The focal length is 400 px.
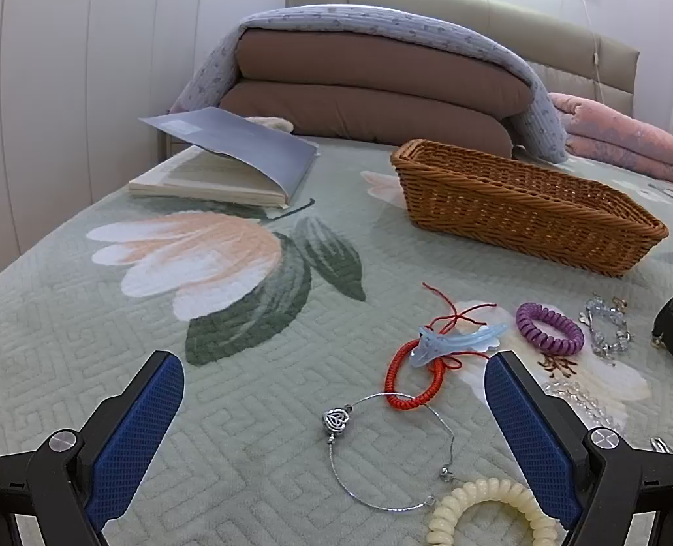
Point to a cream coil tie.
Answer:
(489, 534)

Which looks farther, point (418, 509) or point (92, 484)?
point (418, 509)

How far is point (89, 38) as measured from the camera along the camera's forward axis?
3.254 ft

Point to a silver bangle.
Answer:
(391, 456)

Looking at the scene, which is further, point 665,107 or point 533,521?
point 665,107

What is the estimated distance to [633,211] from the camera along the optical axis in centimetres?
36.1

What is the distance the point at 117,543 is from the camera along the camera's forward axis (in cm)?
10.3

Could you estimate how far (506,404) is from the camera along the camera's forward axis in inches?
3.80

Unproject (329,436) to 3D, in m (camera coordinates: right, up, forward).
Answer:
(-0.003, -0.071, 0.165)

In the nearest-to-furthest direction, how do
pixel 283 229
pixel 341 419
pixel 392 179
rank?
pixel 341 419, pixel 283 229, pixel 392 179

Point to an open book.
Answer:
(228, 162)

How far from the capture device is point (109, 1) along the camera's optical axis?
102.1 centimetres

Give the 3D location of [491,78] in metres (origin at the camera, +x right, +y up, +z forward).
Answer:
(0.326, 0.402, 0.728)

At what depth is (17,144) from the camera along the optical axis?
0.818m

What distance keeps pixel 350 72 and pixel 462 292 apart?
23.27 inches

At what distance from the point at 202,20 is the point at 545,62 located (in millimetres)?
1792

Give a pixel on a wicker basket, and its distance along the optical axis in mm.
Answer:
[525,205], 318 mm

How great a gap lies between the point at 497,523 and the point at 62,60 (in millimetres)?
1407

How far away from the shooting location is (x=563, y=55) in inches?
61.52

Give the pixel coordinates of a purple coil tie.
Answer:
(549, 327)

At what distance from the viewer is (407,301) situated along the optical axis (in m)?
0.268

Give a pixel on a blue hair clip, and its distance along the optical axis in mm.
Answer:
(453,342), 218 mm

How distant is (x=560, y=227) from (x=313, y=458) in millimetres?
293
